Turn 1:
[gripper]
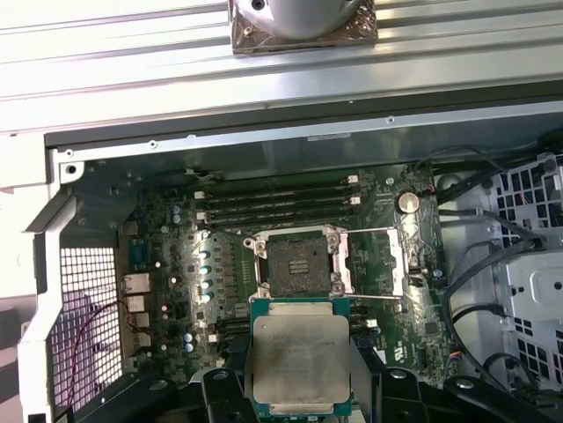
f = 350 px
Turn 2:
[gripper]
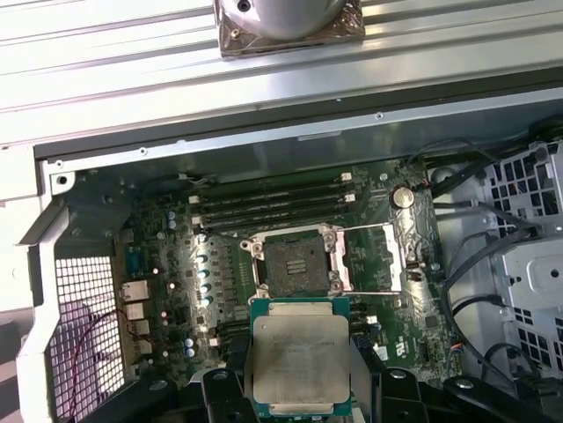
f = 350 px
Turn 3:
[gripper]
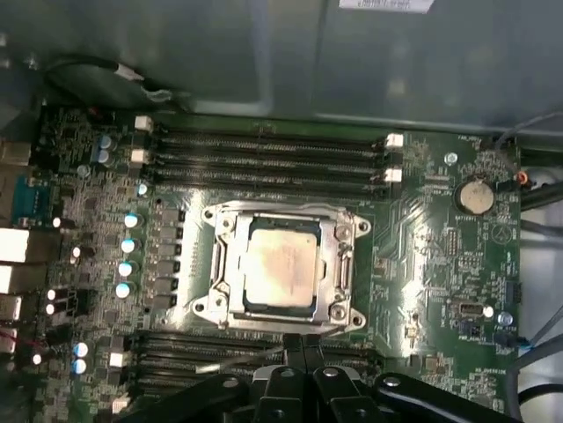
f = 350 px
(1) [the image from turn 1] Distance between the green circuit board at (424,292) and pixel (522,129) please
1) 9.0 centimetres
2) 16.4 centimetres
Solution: 2
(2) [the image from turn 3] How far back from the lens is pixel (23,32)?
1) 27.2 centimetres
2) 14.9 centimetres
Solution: 2
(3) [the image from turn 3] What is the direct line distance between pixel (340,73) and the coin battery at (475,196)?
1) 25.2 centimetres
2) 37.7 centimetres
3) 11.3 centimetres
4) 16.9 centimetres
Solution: 3
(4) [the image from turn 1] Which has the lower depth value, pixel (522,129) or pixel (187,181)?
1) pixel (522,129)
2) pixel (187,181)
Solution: 1
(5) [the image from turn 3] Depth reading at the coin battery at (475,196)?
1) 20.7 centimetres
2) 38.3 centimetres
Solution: 1
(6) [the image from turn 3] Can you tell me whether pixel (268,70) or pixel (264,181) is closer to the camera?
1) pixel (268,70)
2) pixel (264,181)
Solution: 1
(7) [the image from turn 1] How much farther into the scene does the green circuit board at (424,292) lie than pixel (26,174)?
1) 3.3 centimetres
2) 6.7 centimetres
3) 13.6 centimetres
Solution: 3
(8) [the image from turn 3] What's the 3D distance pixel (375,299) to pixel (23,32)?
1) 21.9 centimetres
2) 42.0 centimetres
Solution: 1
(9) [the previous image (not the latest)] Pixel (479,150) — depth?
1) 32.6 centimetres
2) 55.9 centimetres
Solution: 1
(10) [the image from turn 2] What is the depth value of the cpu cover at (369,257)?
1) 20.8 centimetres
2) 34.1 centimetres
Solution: 2
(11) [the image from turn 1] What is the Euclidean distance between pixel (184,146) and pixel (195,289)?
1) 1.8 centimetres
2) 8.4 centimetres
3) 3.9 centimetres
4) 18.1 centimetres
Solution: 4
